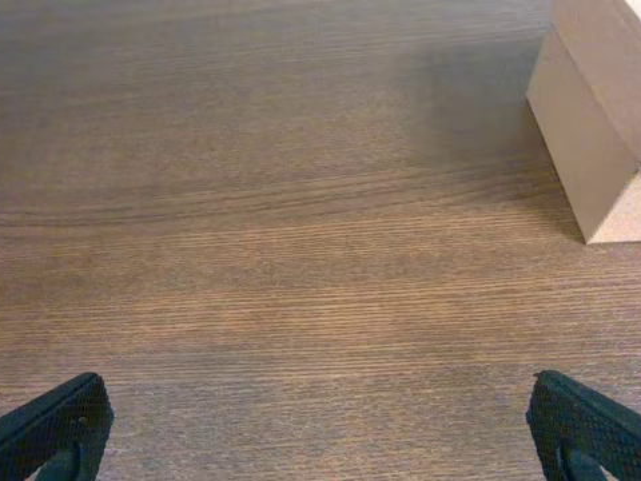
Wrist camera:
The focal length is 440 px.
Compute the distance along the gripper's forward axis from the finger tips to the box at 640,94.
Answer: About 4.8 in.
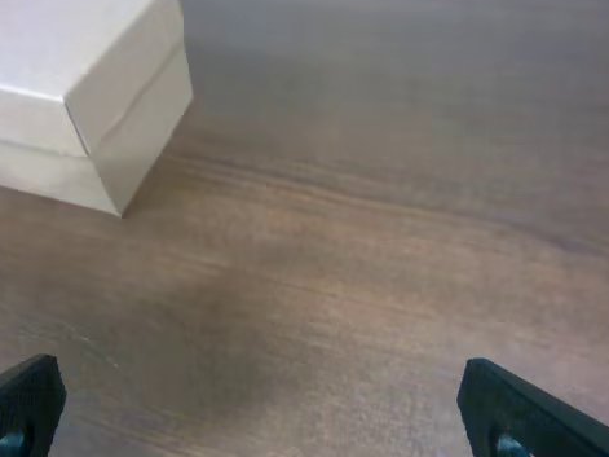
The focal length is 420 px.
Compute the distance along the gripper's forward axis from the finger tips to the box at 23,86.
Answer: About 5.9 in.
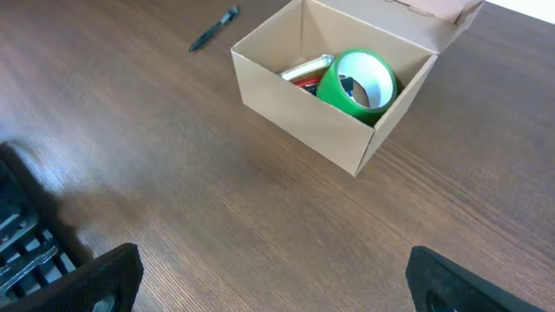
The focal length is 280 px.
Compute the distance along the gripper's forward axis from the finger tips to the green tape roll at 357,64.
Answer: About 12.3 in.
